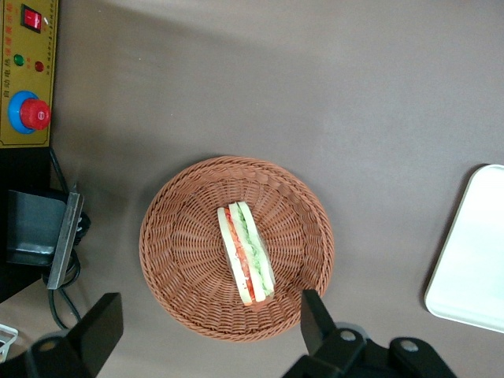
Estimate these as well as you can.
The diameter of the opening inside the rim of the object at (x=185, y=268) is 0.272 m.
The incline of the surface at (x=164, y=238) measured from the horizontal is 60°.
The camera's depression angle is 81°.
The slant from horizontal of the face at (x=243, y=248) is 41°.
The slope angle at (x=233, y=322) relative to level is 53°.
